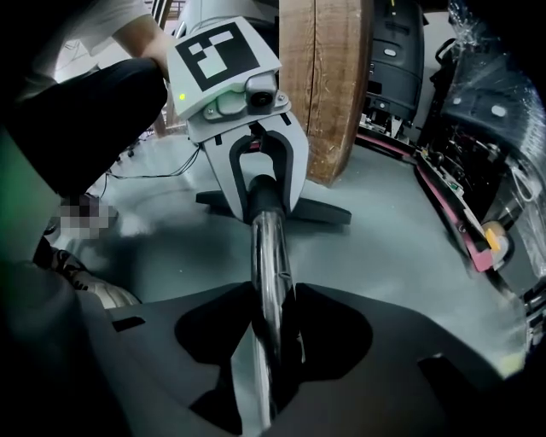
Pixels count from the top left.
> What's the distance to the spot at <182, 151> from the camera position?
around 52.6 centimeters
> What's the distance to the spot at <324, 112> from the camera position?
around 18.7 centimeters
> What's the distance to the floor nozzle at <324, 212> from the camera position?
around 17.5 centimeters
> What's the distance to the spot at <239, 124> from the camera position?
around 10.5 centimeters
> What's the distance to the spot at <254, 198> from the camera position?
around 13.8 centimeters
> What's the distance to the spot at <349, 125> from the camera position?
around 18.5 centimeters
